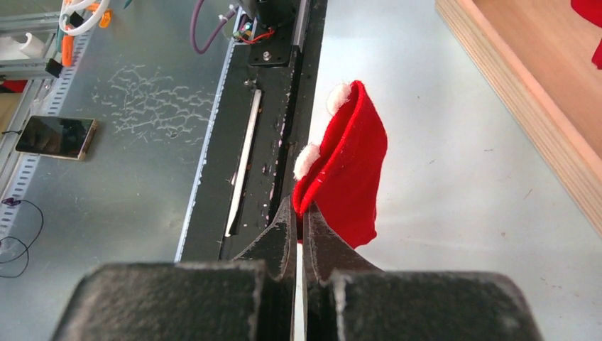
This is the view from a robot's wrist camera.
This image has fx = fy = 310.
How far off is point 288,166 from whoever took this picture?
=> about 44.5cm
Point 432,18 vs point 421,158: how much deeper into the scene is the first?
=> about 6.6cm
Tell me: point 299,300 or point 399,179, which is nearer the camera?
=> point 299,300
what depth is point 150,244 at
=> about 44.7cm
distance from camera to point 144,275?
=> about 3.3cm
